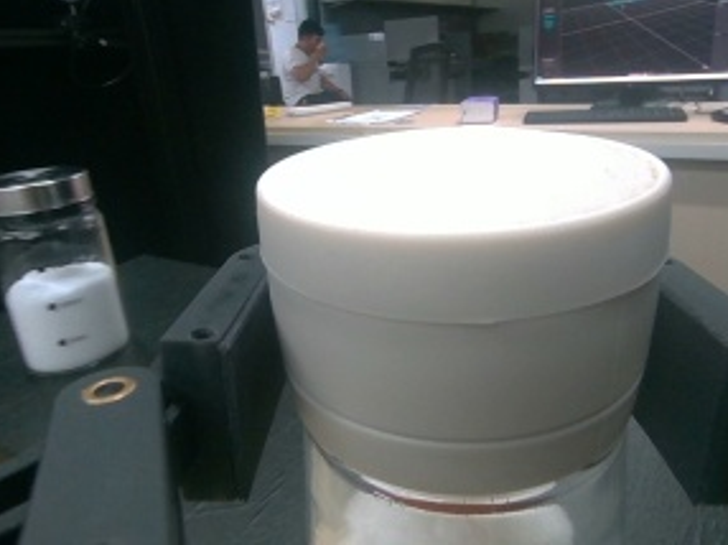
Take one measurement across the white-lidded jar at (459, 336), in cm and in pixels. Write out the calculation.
True size ≈ 4.9 cm
Opposite edges: (281, 336), (650, 336)
Size in the image = 650 − 281 = 369 px
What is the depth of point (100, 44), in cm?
133.5
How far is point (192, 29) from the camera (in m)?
1.381
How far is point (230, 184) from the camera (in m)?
1.511
